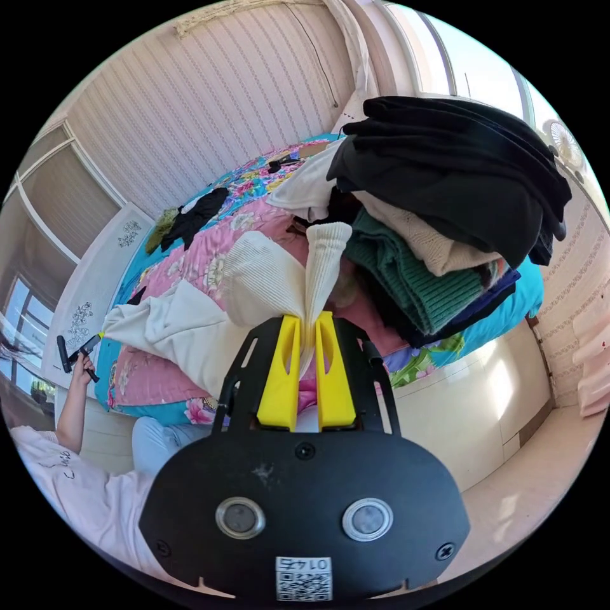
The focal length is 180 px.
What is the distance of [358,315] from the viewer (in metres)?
0.329

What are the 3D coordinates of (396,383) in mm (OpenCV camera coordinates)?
(169, 134, 299)

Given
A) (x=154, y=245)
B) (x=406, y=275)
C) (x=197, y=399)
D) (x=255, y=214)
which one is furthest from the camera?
(x=154, y=245)

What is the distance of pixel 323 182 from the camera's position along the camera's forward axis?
271 mm

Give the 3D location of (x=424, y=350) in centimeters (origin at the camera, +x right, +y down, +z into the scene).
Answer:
(21.2, 6.8, 27.8)

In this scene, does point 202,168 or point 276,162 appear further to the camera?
point 202,168

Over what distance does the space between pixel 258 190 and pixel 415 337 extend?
90.1 centimetres

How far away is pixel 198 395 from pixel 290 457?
0.444 m

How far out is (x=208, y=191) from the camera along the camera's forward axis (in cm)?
112.2

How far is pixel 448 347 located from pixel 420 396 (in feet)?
2.321

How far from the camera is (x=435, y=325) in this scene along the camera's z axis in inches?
7.15

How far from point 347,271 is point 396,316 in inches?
6.25

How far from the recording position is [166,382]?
0.404 meters

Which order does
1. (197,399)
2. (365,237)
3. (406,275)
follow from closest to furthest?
1. (406,275)
2. (365,237)
3. (197,399)

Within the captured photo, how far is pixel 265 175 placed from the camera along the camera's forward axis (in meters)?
0.843

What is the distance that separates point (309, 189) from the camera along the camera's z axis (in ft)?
1.000

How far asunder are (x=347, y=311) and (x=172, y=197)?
198.8 centimetres

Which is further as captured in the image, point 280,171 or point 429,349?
point 280,171

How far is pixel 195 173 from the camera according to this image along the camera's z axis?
1.128 meters

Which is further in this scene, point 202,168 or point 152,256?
point 202,168

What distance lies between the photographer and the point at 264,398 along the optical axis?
6.6 centimetres

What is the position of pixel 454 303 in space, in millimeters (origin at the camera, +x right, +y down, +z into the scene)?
(174, -11, 169)

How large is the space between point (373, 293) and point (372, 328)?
6.2 cm
